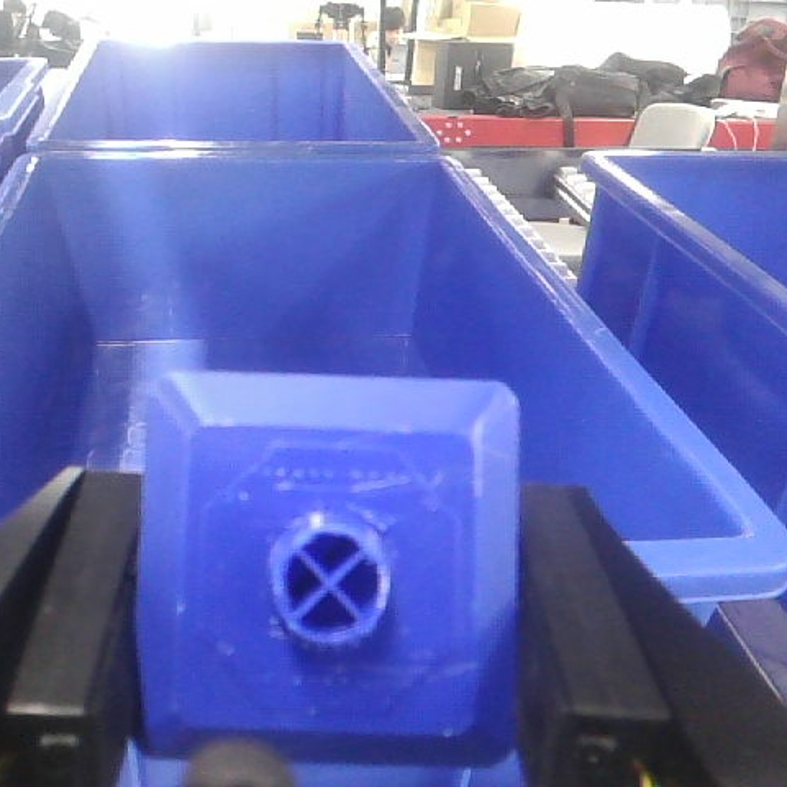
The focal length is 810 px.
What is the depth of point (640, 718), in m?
0.071
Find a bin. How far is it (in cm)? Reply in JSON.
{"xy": [313, 97], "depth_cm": 111.2}
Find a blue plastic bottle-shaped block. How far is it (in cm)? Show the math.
Position in the image: (328, 591)
Endpoints: (141, 562), (515, 571)
Span in pixels = √((515 − 141)² + (571 − 562)²) = 374 px
Actual span ≈ 4.2 cm
Depth = focal length × actual span / span in pixels = 810 × 4.2 / 374 = 9.1 cm
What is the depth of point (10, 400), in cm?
50.2
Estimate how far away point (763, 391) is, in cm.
49.1
